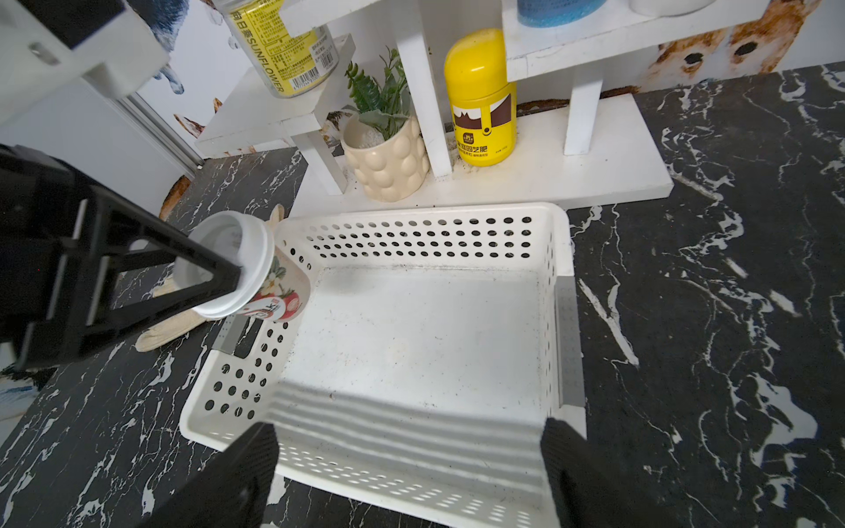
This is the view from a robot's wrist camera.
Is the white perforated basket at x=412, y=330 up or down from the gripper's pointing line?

Down

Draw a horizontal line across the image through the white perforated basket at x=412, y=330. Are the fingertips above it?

No

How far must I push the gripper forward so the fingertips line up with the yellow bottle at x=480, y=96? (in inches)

11.1 in

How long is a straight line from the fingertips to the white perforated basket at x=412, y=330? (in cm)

21.4 cm

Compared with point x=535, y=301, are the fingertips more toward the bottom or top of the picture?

Bottom

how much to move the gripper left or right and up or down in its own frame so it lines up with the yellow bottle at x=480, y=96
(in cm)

Right: 7.0 cm, up: 9.9 cm

